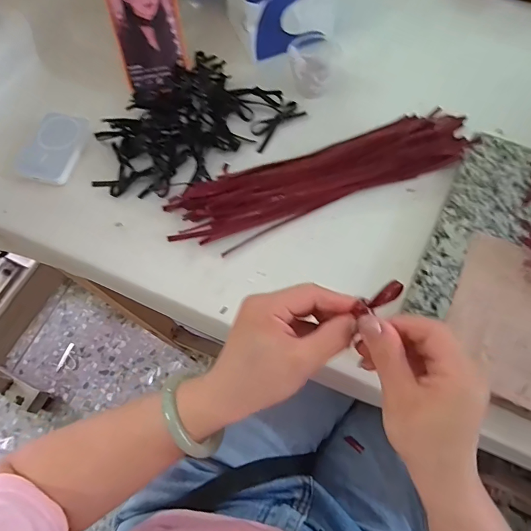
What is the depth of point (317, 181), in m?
0.433
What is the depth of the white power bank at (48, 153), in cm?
48.3
